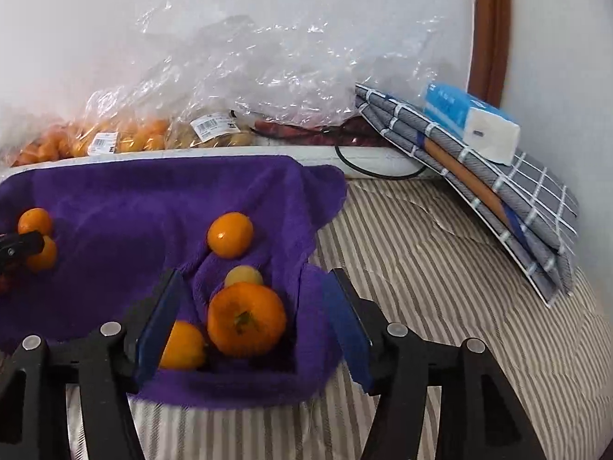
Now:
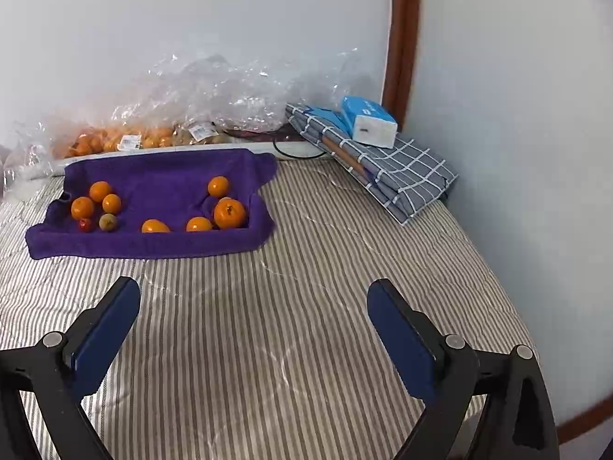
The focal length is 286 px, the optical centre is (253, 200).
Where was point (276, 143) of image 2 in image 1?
[340, 149]
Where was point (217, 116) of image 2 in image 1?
[237, 100]
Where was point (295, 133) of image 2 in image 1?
[370, 133]
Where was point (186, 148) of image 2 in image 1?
[182, 153]
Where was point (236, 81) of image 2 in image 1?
[269, 47]
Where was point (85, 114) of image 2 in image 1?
[58, 104]
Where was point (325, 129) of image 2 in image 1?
[430, 127]
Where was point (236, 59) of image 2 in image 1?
[269, 19]
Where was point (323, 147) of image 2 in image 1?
[425, 159]
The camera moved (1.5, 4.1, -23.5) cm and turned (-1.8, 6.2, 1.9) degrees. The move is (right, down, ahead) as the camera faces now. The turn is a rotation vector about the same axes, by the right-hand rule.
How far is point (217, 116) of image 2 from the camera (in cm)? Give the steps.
In image 1: (237, 100)
Lens distortion: small
Corrected for the turn = (237, 100) rotated by (1.8, -6.2, -1.9) degrees = (202, 90)
Shift in y = 90 - 116 = -26 px
Pixels from centre = 90 - 200 = -110 px
Depth = (focal length × move down - pixels from centre × move ahead) / shift = (286 × 4.1 - (-110) × (-23.5)) / (-26) = (1172.6 - 2585) / (-26) = -1412.4 / (-26) = 54.3 cm
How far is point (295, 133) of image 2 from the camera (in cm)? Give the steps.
In image 1: (370, 133)
Lens distortion: too large to triangulate
Depth by eye ≈ 55.9 cm
